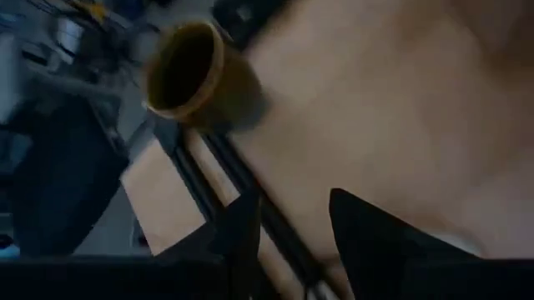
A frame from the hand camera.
Operator: Is the gap between the fingertips and the mug seen at (193, 73) smaller than 20 inches? Reply YES or NO.
Robot: YES
